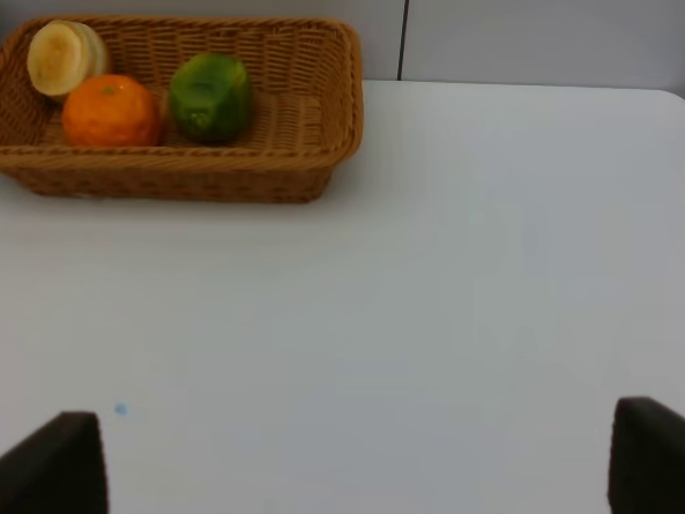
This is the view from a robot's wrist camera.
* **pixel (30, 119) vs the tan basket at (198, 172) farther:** pixel (30, 119)
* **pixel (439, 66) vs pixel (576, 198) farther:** pixel (439, 66)
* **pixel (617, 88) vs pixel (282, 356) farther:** pixel (617, 88)
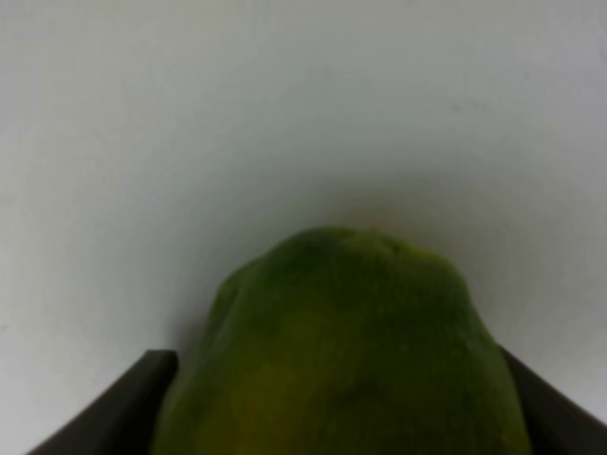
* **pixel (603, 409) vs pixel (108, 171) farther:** pixel (108, 171)
